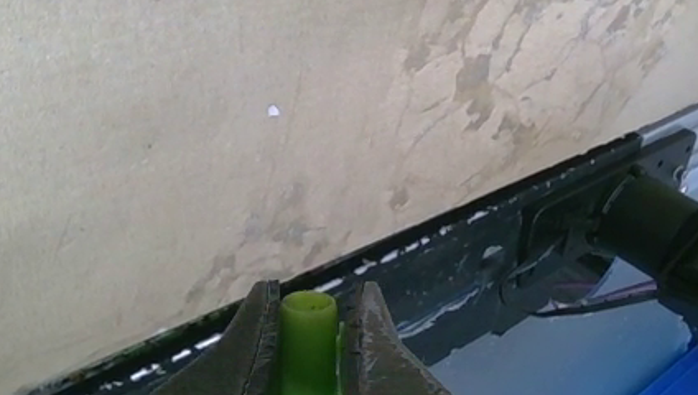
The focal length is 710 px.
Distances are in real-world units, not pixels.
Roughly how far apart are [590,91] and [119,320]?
1.037 ft

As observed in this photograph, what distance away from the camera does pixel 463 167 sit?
0.41 m

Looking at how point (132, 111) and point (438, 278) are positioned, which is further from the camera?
point (438, 278)

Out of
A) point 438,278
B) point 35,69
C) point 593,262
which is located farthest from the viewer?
point 593,262

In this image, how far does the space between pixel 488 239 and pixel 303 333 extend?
0.35 m

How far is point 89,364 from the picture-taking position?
30.6 cm

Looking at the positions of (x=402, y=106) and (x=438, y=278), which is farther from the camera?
(x=438, y=278)

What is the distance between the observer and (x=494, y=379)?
563mm

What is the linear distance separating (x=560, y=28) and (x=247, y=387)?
0.36 m

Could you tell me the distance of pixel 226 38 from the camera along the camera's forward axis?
0.27m

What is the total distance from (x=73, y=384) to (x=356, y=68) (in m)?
0.18

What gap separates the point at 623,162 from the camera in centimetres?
51.2

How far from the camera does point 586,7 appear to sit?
40.3 cm

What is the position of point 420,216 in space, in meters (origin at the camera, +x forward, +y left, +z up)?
(0.402, -0.041, -0.010)

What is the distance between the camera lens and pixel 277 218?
332 millimetres

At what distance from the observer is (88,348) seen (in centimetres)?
30.1

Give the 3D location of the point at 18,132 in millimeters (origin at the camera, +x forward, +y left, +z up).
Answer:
(236, 110, 22)

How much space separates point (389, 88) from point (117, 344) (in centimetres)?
16.8

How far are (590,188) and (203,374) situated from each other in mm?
436

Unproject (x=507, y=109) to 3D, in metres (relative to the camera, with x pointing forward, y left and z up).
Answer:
(0.404, -0.091, 0.051)

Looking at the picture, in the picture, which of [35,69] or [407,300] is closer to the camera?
[35,69]

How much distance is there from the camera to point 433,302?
0.45 metres

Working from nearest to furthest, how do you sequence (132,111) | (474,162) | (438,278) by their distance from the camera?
1. (132,111)
2. (474,162)
3. (438,278)
